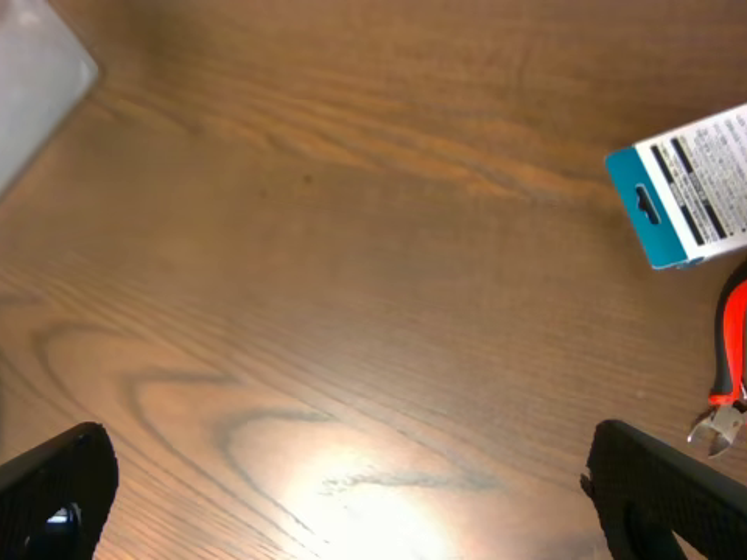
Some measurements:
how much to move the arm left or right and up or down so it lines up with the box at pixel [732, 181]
right: 0.21 m, up: 0.01 m
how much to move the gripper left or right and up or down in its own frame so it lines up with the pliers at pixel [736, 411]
right: 0.21 m, down: 0.11 m
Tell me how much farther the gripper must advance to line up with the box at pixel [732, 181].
0.20 m
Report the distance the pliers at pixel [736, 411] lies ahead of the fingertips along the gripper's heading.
0.15 m
